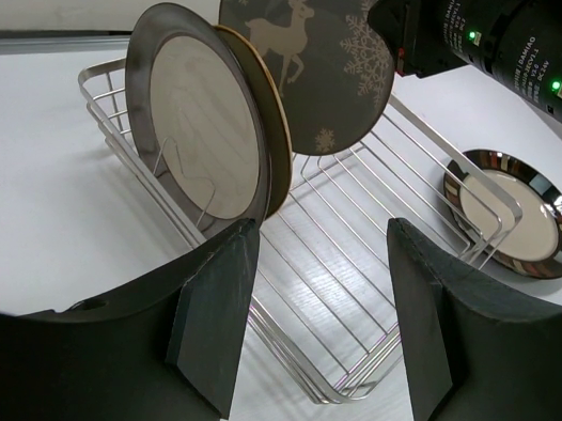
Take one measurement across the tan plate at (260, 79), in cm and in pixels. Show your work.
True size ~ 14.3 cm
Edge pixels: (240, 34), (285, 199)
Apparent size = sqrt((285 - 240)**2 + (199 - 34)**2) = 171 px
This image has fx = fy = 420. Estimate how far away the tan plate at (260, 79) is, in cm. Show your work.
Distance from the camera = focal length * true size / apparent size = 420 * 14.3 / 171 = 35.1 cm
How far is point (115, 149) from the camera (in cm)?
43.4
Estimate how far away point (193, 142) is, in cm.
39.2
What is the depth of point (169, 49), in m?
0.368
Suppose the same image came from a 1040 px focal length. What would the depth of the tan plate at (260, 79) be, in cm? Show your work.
Distance from the camera = focal length * true size / apparent size = 1040 * 14.3 / 171 = 87.0 cm
